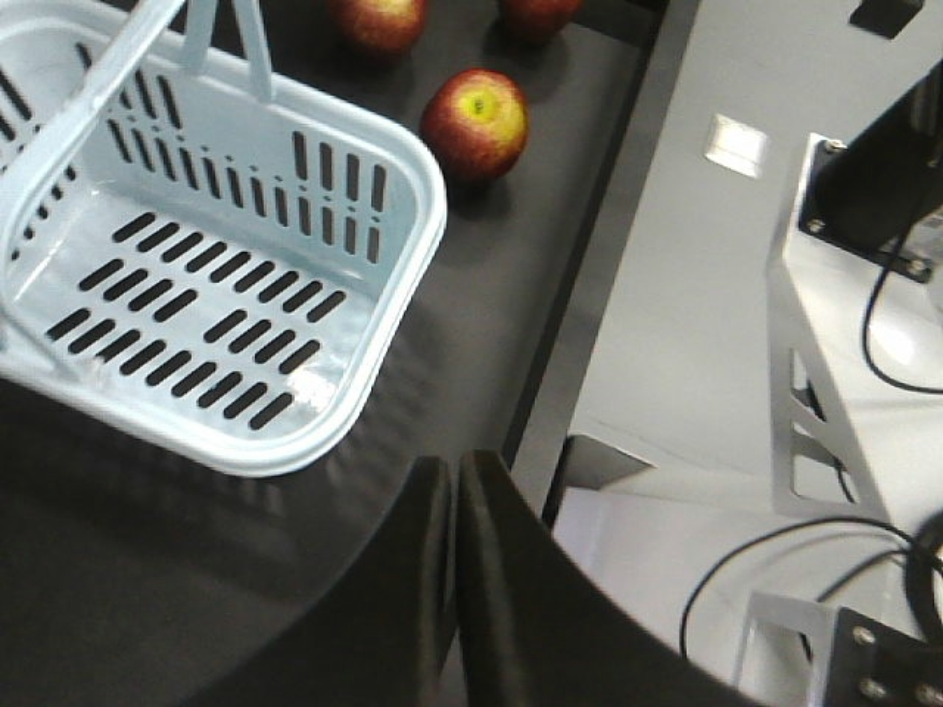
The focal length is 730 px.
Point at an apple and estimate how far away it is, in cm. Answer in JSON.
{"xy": [473, 125], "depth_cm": 49.5}
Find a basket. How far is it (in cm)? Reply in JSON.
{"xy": [221, 231], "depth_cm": 51.2}
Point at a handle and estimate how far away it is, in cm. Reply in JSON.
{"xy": [27, 180], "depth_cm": 24.7}
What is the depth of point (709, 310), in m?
1.490
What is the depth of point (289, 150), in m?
0.420
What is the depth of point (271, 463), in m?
0.316
